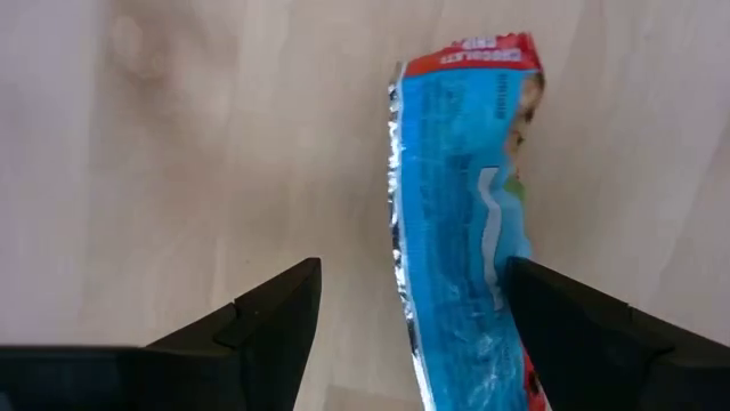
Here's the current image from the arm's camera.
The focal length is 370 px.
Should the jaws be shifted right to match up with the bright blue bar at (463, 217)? Yes.
